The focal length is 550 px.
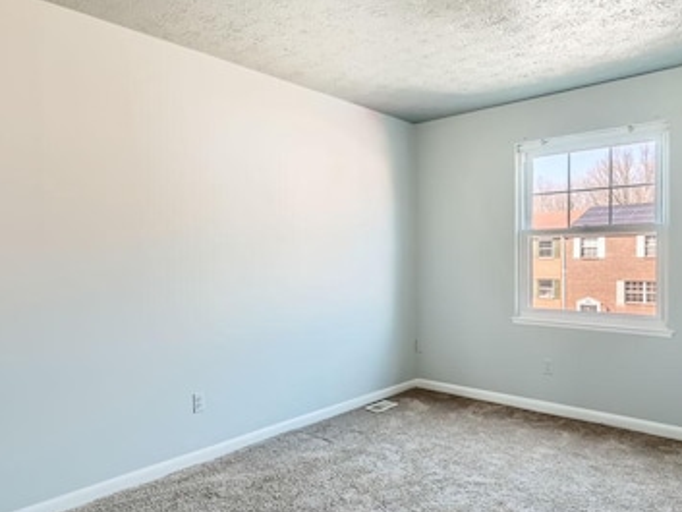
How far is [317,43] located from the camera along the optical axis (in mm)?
3174

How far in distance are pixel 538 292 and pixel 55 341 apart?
11.8 feet

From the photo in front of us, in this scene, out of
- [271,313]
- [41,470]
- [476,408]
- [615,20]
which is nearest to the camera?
[41,470]

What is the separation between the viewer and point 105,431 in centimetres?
275

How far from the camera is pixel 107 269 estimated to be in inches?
109

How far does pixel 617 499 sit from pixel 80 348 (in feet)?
9.26

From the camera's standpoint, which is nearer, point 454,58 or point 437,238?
point 454,58

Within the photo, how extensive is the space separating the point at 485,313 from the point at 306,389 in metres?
1.72

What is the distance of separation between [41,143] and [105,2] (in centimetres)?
76

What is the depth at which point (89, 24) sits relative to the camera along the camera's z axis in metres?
2.65

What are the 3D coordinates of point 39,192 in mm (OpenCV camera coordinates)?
(-1448, -305, 2460)

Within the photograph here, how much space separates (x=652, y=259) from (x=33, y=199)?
13.0 feet

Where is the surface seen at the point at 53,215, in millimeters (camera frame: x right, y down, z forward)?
(-1409, -198, 2517)

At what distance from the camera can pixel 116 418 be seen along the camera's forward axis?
280cm

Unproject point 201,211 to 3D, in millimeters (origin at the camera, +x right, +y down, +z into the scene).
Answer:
(-861, -273, 3262)

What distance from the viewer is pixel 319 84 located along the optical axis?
3.95m

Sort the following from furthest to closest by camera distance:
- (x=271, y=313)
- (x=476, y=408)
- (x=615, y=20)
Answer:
(x=476, y=408)
(x=271, y=313)
(x=615, y=20)

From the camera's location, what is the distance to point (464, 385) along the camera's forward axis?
4.95 meters

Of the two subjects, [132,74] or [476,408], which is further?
[476,408]

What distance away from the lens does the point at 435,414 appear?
4360 mm

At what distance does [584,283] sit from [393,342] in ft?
5.21

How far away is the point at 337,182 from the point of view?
14.2 ft

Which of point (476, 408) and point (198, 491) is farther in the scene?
point (476, 408)
